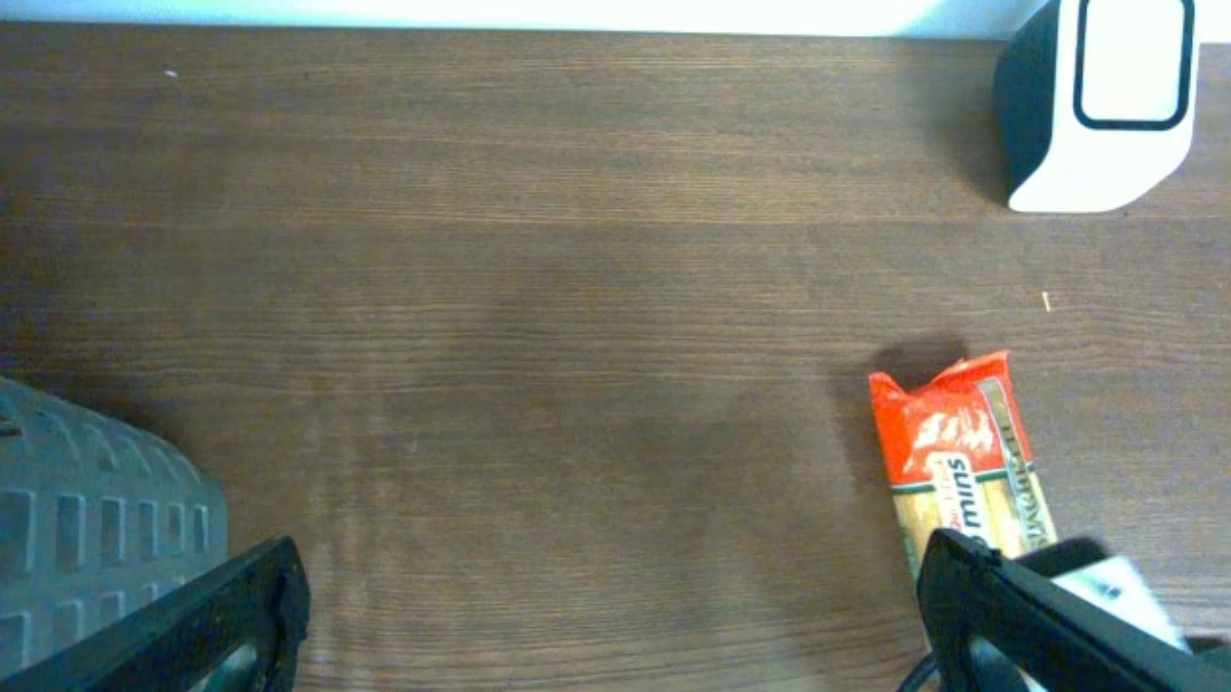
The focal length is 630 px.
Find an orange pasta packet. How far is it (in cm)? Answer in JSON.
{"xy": [954, 443], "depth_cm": 33.1}
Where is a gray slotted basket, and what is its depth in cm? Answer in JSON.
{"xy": [112, 510], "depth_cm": 23.1}
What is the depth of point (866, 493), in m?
0.371
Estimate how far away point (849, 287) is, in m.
0.404
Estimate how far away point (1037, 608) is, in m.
0.072
